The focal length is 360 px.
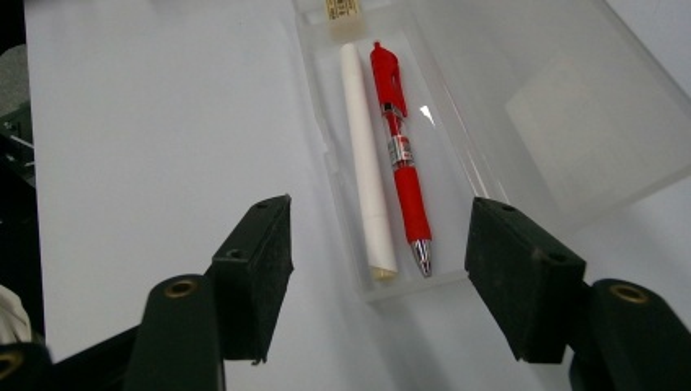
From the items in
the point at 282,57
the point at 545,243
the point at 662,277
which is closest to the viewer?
the point at 545,243

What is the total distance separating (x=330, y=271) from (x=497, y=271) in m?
0.100

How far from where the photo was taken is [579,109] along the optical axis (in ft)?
0.406

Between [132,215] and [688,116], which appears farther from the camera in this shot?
[132,215]

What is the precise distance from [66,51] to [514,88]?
1.073 feet

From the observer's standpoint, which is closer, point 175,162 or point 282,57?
point 175,162

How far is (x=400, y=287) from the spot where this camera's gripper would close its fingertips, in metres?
0.064

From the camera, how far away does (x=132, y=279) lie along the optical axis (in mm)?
184

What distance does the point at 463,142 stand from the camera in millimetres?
193

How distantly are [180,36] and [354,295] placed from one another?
23.1cm

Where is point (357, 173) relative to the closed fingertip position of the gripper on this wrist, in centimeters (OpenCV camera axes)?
(-0.2, -1.8, 7.5)

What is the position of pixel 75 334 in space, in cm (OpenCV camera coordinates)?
(-13.4, 7.0, 17.5)

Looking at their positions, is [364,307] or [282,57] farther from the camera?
[282,57]

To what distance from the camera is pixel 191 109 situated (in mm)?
230

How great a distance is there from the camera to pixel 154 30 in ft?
0.890

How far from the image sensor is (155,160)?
21.6 cm

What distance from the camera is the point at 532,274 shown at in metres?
0.071

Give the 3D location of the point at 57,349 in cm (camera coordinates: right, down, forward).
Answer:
(-14.1, 7.6, 17.3)

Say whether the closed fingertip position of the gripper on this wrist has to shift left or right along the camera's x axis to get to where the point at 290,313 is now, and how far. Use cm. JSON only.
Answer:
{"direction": "left", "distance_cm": 3.4}

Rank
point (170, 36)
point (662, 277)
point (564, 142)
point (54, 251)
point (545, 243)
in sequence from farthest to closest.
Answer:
point (170, 36) > point (54, 251) > point (662, 277) > point (564, 142) > point (545, 243)

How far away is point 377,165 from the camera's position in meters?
0.189

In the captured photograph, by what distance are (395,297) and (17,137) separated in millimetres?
1350

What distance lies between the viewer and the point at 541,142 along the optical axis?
0.140m

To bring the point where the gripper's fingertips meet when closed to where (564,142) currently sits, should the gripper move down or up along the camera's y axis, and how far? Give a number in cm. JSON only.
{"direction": "up", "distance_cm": 2.6}

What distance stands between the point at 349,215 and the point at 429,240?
43 millimetres

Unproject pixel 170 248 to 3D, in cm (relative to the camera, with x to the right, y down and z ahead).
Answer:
(-9.3, 2.8, 18.9)

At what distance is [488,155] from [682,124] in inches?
3.69
